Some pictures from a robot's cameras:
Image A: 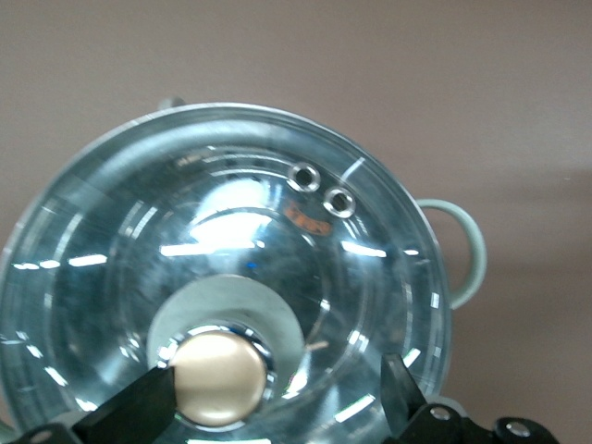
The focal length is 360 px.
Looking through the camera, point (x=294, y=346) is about 17 cm away.
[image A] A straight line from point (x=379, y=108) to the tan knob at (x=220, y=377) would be 27 cm long.
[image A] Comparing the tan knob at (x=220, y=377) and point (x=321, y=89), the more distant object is point (x=321, y=89).
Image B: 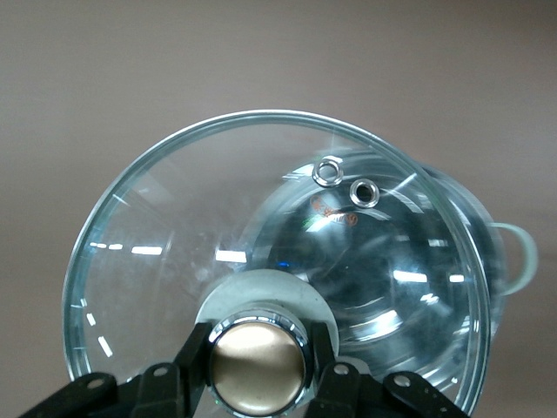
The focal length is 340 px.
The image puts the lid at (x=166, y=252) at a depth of 23 cm.
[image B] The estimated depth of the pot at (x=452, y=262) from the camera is 20 cm.
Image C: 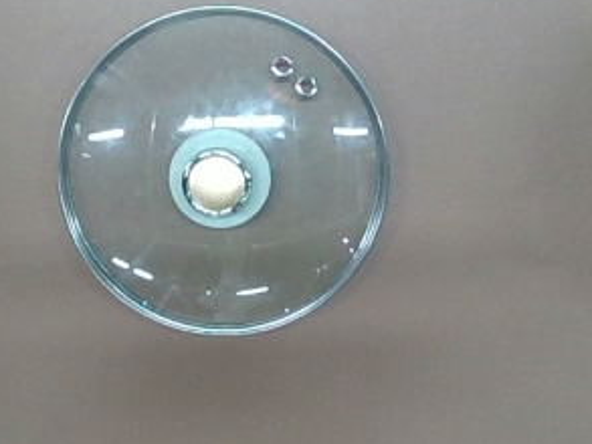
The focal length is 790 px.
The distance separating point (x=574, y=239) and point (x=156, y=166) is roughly 31 cm.
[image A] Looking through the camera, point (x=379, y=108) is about 33 cm away.
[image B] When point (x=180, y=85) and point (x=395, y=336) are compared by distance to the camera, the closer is point (x=395, y=336).
